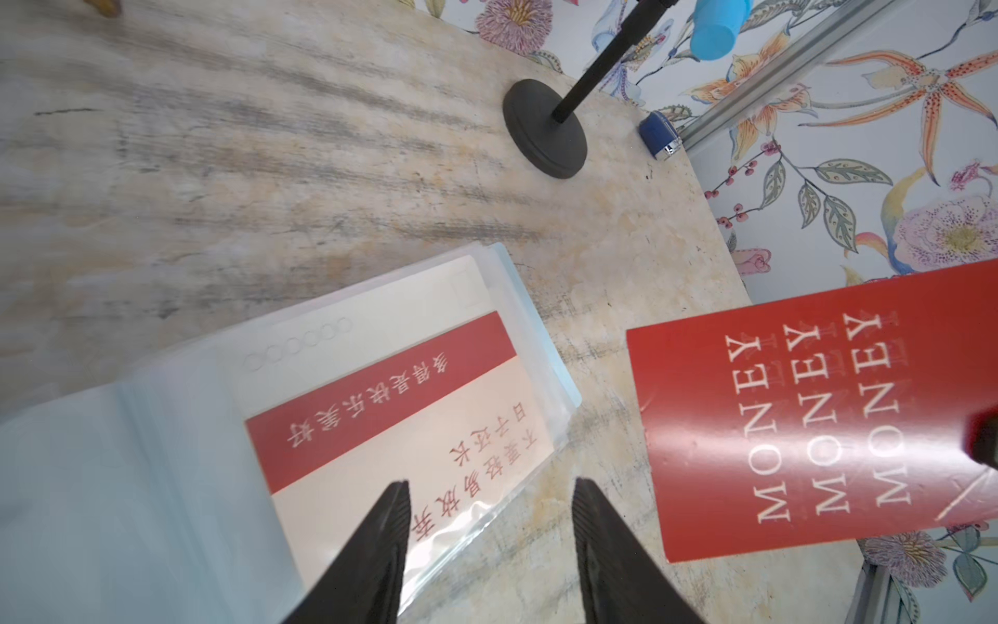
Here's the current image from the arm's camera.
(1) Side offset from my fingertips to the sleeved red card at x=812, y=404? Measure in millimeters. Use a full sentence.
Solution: Measured sideways from the fingers, the position of the sleeved red card at x=812, y=404 is 120mm right.
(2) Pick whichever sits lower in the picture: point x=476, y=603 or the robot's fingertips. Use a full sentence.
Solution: In the picture, point x=476, y=603 appears lower than the robot's fingertips.
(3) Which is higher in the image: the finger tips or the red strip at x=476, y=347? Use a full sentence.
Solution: In the image, the red strip at x=476, y=347 appears higher than the finger tips.
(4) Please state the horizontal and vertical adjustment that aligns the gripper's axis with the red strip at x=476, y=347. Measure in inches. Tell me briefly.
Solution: Move 0.4in left and 1.2in down.
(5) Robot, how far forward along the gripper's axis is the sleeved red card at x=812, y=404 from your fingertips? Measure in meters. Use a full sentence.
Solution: The fingertips would draw even with the sleeved red card at x=812, y=404 after a forward move of 0.039m.
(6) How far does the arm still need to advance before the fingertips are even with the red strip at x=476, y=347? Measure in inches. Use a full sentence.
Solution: Moving straight along its axis, the tool tip reaches the level of the red strip at x=476, y=347 after 4.6in.
